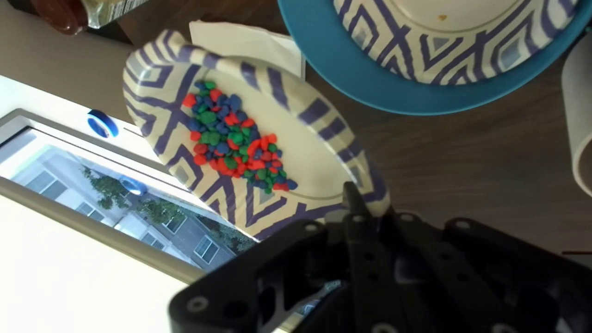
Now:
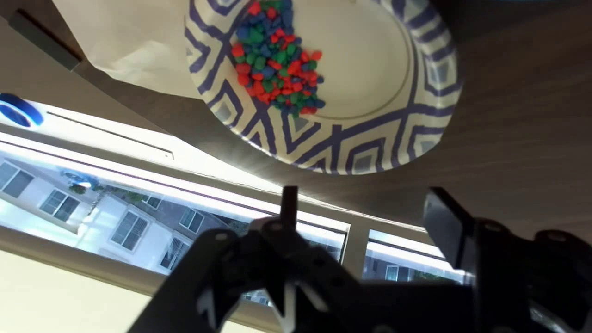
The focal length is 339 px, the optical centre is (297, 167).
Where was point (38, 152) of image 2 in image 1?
[108, 160]
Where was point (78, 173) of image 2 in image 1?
[134, 181]
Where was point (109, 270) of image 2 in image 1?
[155, 258]
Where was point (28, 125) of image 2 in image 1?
[106, 136]
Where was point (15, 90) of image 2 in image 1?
[103, 108]
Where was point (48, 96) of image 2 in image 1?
[128, 115]
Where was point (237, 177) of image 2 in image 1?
hidden
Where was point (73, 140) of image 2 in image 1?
[137, 152]
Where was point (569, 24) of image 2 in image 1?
[466, 110]
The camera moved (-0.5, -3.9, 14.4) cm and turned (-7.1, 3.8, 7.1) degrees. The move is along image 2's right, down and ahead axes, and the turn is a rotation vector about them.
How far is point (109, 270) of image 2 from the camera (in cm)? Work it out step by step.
In image 1: (155, 258)
Lens distortion: small
With the camera's turn undone = (155, 258) rotated by (7.1, -3.8, -7.1) degrees = (142, 234)
Disparity in y = 234 − 270 = -36 px
Pixels from centre = 234 − 167 = 67 px
Depth = (focal length × move down − pixels from centre × move ahead) ÷ disparity = (339 × (-3.9) − 67 × 14.4) ÷ (-36) = (-1322.1 − 964.8) ÷ (-36) = -2286.9 ÷ (-36) = 63.5 cm
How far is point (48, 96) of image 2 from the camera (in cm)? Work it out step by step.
In image 1: (128, 115)
Lens distortion: small
With the camera's turn undone = (128, 115) rotated by (7.1, -3.8, -7.1) degrees = (86, 93)
Disparity in x = 86 − 48 = 38 px
Pixels from centre = 86 − 297 = -211 px
Depth = (focal length × move right − pixels from centre × move ahead) ÷ disparity = (339 × (-0.5) − (-211) × 14.4) ÷ 38 = (-169.5 − (-3038.4)) ÷ 38 = 2868.9 ÷ 38 = 75.5 cm
